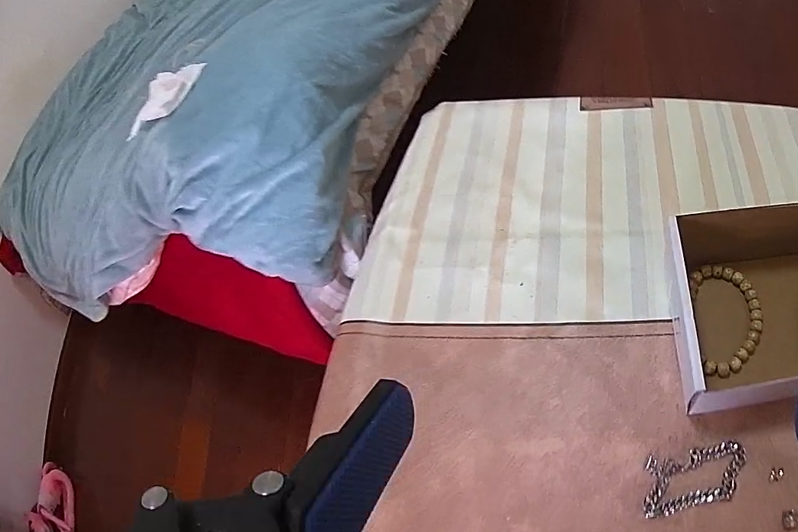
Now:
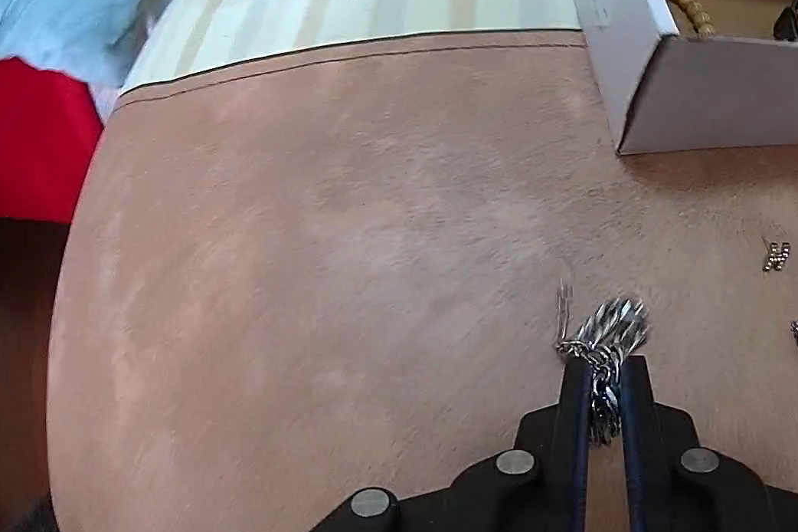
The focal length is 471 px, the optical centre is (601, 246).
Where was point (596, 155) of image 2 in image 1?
[675, 415]
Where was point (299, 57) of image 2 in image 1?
[489, 329]
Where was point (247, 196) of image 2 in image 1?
[467, 424]
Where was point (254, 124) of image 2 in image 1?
[465, 376]
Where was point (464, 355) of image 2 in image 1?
[595, 522]
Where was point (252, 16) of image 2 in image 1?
[446, 284]
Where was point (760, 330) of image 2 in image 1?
[760, 516]
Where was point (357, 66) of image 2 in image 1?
[530, 344]
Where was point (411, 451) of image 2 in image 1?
out of view
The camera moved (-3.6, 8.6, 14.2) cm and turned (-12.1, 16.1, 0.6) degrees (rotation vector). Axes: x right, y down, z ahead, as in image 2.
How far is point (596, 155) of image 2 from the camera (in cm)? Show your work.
In image 1: (675, 415)
Lens distortion: too large to triangulate
Depth ≈ 18.8 cm
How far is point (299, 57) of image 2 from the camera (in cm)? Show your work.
In image 1: (489, 329)
Lens distortion: too large to triangulate
Depth ≈ 17.9 cm
